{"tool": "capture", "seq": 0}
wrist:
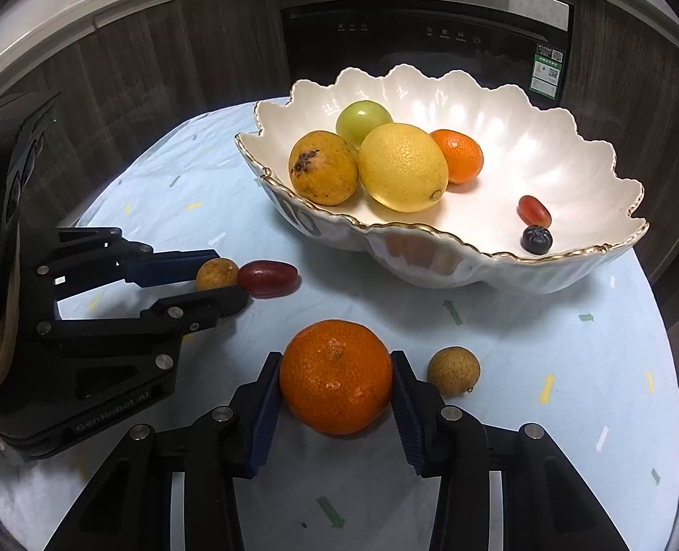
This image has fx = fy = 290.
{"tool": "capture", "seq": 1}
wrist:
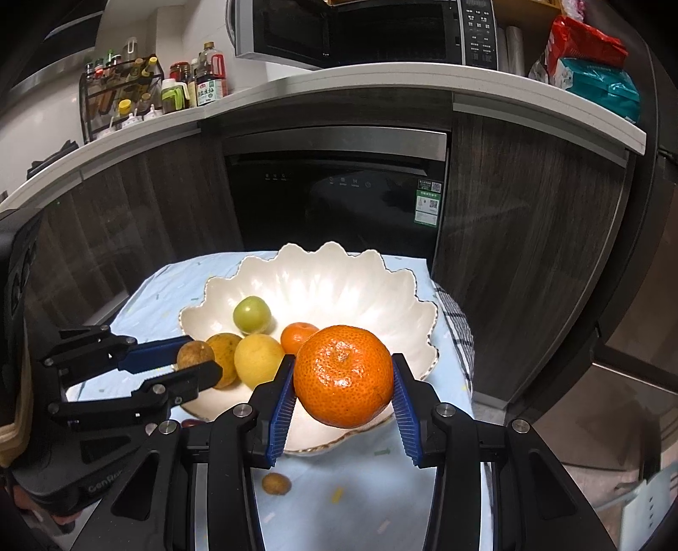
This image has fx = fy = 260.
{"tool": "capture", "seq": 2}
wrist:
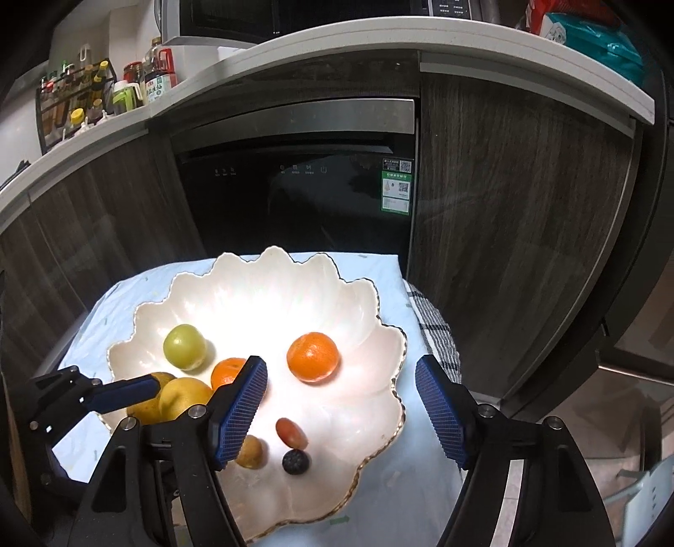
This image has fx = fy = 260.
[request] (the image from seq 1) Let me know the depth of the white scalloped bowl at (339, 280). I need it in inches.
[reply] Around 14.1 inches.
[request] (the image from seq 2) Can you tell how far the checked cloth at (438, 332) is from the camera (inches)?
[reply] Around 10.6 inches.
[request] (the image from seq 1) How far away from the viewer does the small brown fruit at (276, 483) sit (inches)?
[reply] Around 6.7 inches.
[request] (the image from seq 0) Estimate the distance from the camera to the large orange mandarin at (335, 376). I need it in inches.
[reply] Around 3.7 inches.
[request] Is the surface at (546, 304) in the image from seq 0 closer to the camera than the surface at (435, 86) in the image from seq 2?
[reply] Yes.
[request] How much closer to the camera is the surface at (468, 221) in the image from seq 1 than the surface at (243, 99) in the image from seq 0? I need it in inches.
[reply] 6.5 inches.
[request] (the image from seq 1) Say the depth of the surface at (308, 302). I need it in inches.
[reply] Around 14.0 inches.
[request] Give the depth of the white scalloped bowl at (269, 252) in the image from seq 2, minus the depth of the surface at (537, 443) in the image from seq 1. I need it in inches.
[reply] 9.0 inches.
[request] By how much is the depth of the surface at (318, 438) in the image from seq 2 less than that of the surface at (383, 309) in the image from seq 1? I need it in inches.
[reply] 5.2 inches.
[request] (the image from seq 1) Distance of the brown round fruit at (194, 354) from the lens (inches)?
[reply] Around 5.5 inches.
